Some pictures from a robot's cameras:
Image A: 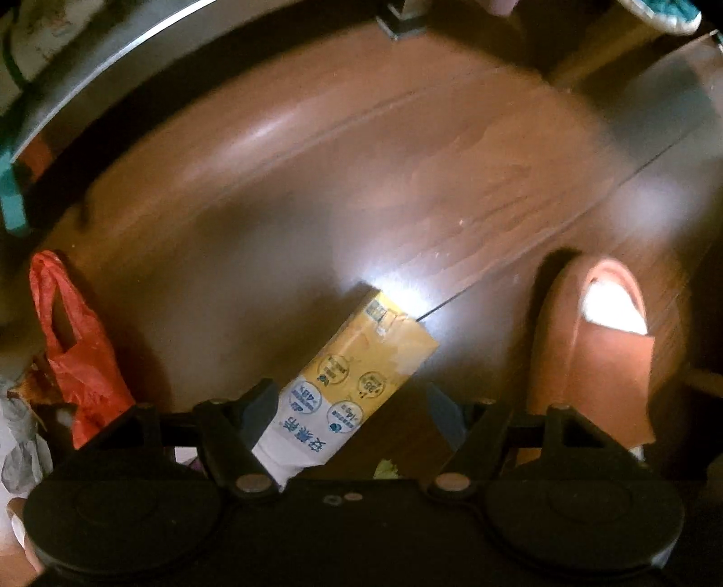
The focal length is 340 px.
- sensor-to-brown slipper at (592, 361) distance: 176 mm
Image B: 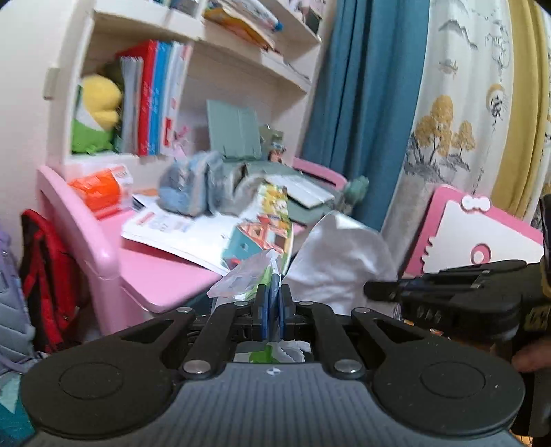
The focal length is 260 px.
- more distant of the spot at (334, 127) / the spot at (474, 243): the spot at (334, 127)
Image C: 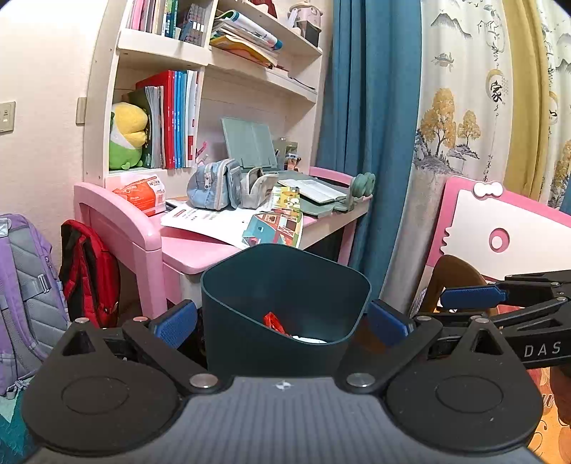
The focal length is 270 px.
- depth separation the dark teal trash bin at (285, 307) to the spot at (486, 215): 424 mm
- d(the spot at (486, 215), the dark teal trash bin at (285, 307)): 1020 mm
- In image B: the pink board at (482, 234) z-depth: 862 mm
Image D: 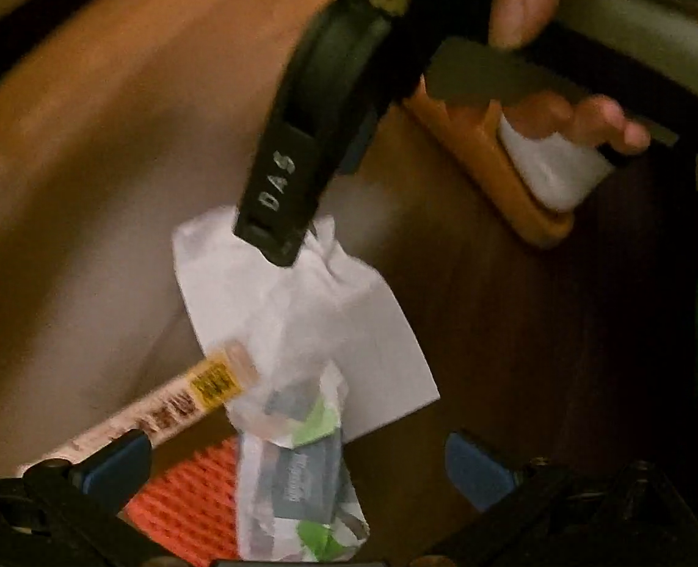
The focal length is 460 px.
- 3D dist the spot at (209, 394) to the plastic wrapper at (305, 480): 71 mm
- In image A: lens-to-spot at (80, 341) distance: 177 mm
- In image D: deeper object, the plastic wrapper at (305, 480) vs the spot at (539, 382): the spot at (539, 382)
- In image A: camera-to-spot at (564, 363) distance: 185 mm
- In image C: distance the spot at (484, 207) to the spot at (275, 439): 1282 mm
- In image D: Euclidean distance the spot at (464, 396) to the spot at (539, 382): 75 mm
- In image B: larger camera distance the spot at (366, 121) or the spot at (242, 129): the spot at (366, 121)
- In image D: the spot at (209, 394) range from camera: 231 mm
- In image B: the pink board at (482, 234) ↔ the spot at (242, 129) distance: 1112 mm
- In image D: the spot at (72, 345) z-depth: 220 mm
